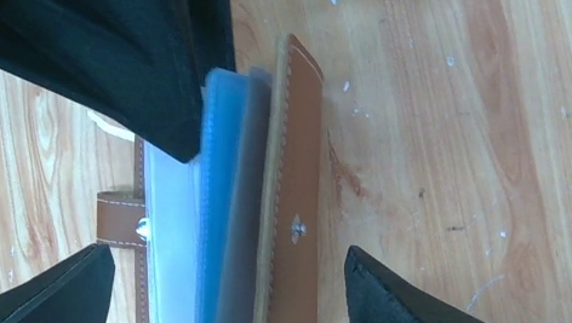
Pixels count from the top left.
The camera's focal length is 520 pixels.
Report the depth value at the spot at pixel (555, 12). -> 204 millimeters
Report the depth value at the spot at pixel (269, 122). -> 154 millimeters
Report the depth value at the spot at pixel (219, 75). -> 148 millimeters
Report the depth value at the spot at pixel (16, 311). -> 89 millimeters
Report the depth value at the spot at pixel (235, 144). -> 143 millimeters
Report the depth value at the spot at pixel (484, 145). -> 206 millimeters
